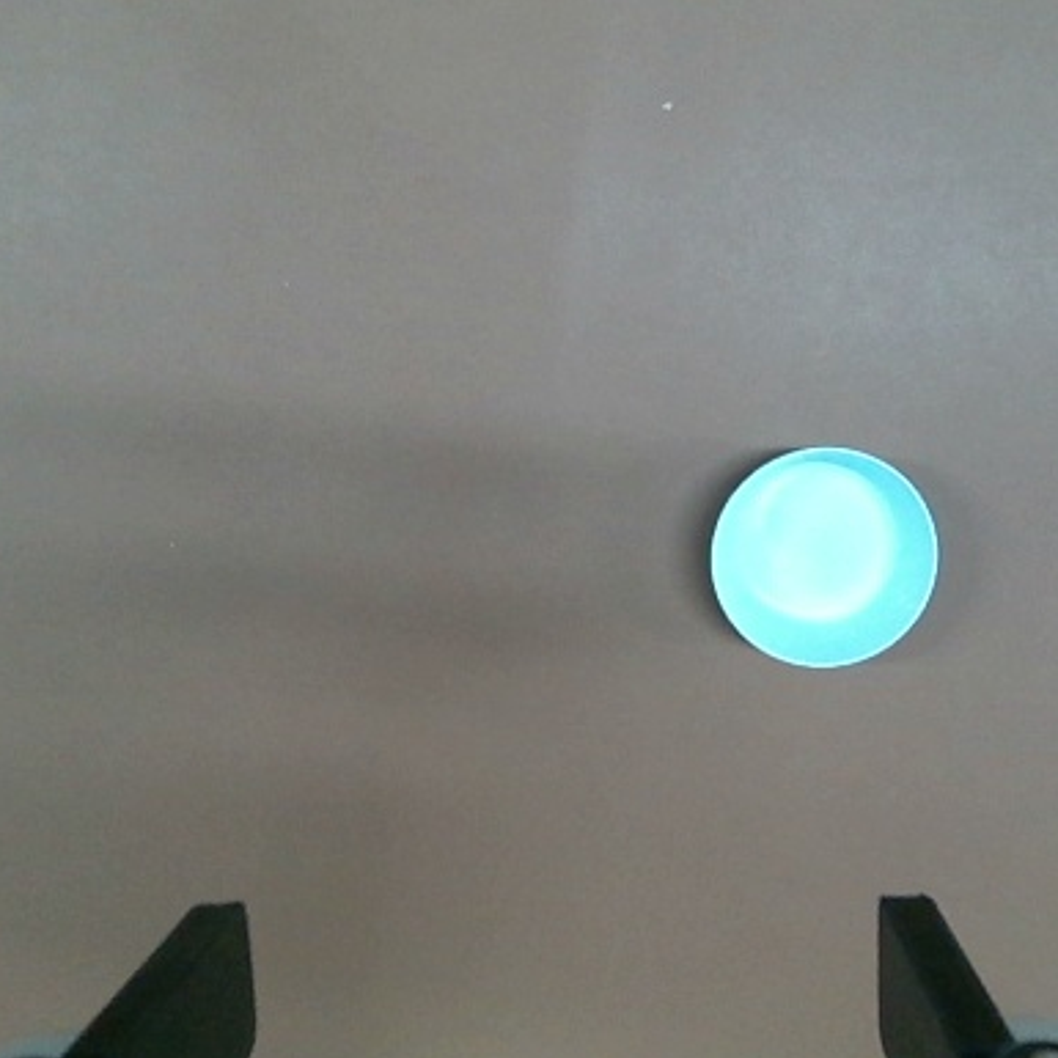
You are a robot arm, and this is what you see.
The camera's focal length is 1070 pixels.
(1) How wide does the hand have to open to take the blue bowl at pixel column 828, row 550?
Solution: Approximately 12.0 cm.
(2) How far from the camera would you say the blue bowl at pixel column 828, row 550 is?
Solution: 59.2 cm.
